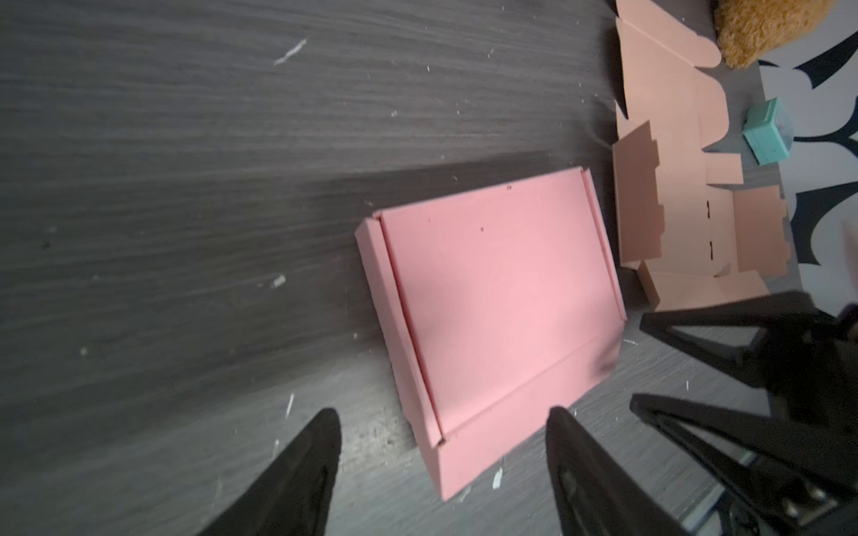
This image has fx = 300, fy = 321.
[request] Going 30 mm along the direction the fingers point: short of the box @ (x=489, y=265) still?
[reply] yes
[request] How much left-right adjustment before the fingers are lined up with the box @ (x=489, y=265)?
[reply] 28 mm to the right
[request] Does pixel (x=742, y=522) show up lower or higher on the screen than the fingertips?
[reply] lower
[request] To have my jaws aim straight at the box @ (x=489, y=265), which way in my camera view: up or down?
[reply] up
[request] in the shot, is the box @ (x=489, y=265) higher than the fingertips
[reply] yes
